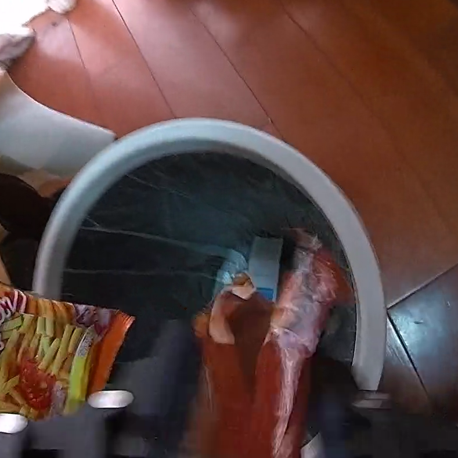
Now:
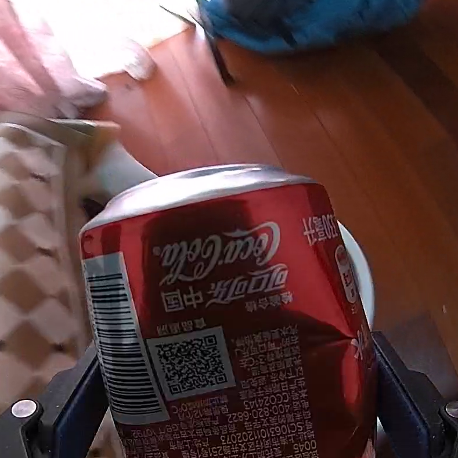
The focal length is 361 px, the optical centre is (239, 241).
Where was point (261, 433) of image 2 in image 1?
moved
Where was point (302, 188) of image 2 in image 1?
moved
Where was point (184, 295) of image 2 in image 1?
moved
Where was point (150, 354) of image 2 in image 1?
moved
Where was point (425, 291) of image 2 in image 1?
out of view
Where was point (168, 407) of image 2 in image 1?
moved
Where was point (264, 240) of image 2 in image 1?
moved
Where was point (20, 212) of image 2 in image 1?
out of view
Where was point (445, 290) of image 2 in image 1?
out of view
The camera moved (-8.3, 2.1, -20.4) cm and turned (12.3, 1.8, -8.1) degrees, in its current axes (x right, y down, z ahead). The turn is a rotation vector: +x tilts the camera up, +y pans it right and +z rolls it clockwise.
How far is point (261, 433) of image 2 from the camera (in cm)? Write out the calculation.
Same point in image 1: it moved, so can't triangulate
Depth ≈ 7.0 cm
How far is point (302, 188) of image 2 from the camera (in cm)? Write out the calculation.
Same point in image 1: it moved, so can't triangulate
Depth ≈ 7.8 cm
